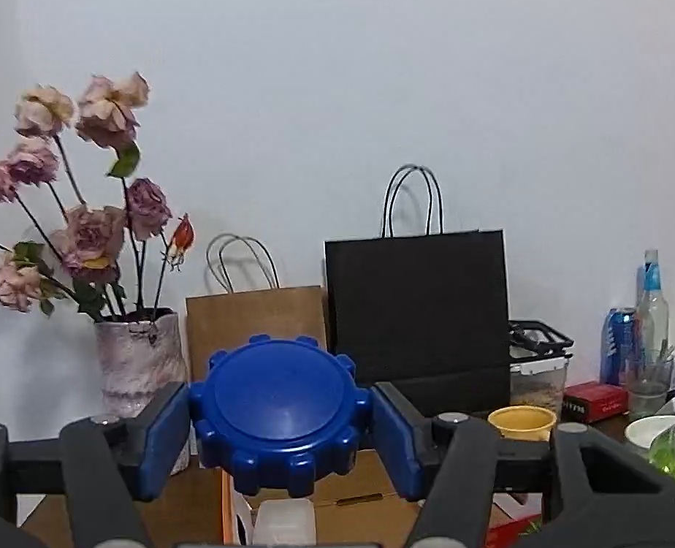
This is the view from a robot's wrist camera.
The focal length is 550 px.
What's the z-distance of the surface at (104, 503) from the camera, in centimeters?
I'd estimate 7.0cm.
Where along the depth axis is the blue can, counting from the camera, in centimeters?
It's roughly 87.1cm from the lens.
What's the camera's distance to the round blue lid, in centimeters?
About 14.1cm from the camera.
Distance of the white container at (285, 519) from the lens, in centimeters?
About 54.2cm.
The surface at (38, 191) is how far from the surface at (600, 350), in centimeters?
Best guess: 101.7cm.
